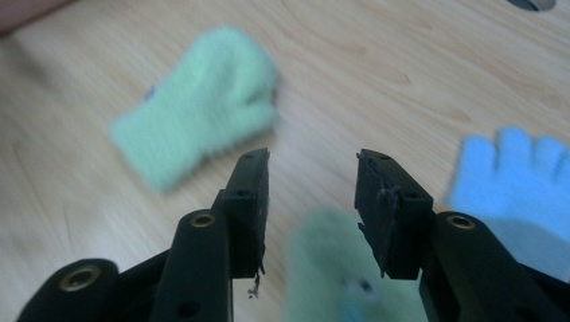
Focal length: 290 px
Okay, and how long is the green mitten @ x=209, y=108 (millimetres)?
110

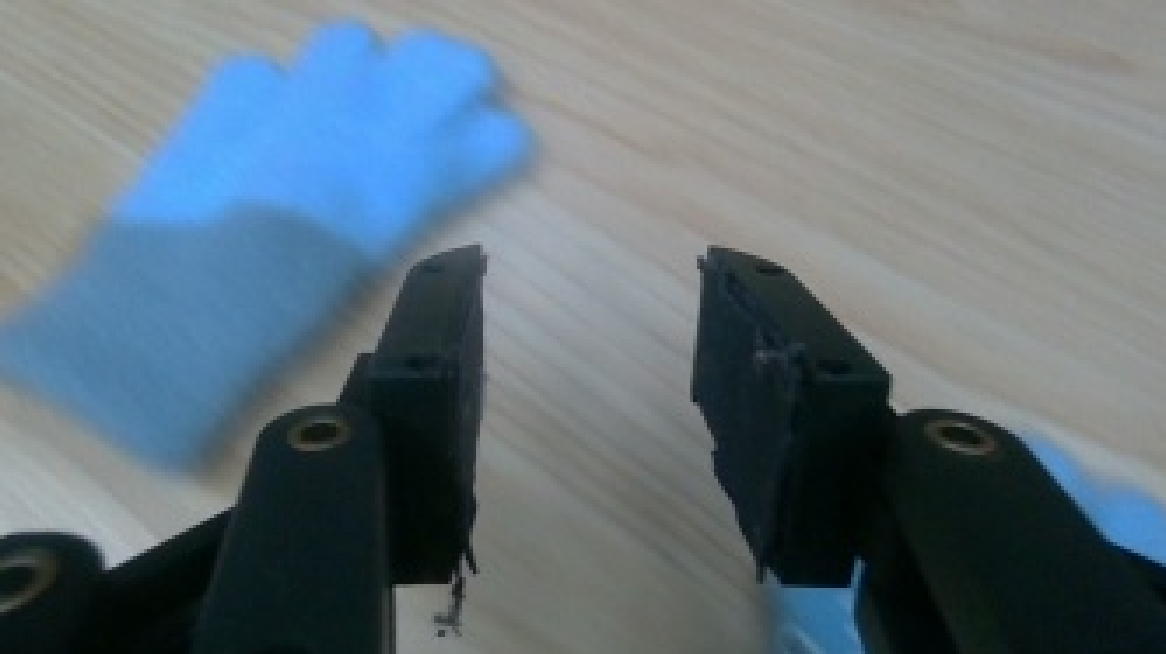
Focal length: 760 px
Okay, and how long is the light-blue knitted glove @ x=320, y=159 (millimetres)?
131

